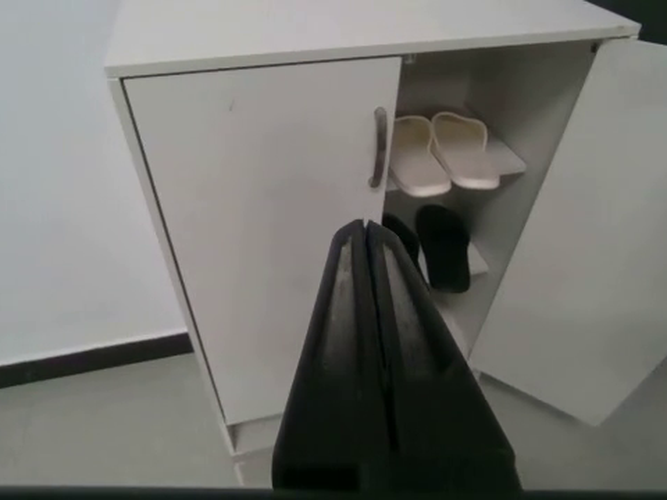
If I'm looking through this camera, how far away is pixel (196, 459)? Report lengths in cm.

99.5

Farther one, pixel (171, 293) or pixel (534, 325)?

pixel (171, 293)

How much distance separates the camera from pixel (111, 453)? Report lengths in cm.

99.2

